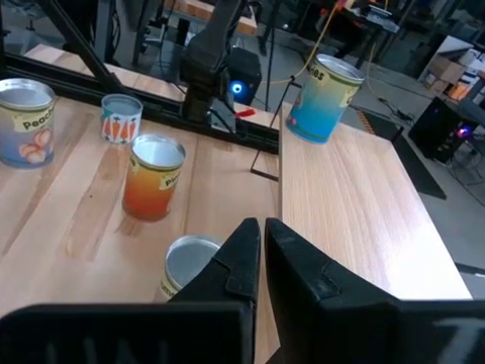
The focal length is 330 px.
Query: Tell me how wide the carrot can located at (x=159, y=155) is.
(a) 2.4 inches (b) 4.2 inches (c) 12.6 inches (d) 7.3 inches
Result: a
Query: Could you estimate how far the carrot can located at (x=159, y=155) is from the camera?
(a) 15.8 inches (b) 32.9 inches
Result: a
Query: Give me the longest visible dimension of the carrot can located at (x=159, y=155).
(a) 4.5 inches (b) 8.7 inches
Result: a
